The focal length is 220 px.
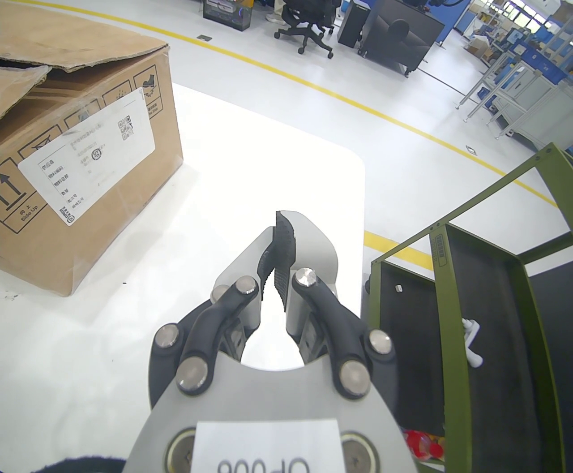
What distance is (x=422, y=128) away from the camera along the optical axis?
2008 millimetres

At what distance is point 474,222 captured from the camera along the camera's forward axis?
150.3 cm

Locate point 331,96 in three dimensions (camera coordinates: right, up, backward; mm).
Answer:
(472, 1178, -1865)

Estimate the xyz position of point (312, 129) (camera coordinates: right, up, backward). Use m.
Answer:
(0.246, 0.735, -1.558)

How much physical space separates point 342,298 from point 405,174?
1.627 m

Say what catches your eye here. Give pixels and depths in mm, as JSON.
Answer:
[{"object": "green metal cart", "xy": [492, 313], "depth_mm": 576}, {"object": "box", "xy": [81, 148], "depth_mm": 171}]

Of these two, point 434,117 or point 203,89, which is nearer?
point 203,89

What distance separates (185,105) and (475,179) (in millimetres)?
2404

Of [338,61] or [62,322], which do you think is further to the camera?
[338,61]

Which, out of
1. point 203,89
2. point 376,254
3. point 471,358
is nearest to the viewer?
point 471,358

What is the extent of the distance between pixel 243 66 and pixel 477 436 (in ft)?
7.855

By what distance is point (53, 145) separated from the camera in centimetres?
14.8

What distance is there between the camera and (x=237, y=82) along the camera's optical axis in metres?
1.624

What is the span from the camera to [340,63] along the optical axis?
227.8 centimetres

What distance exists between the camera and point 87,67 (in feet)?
0.546

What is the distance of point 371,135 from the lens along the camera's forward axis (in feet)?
5.637

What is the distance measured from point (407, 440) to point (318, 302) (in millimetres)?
766

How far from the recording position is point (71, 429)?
17.0 centimetres
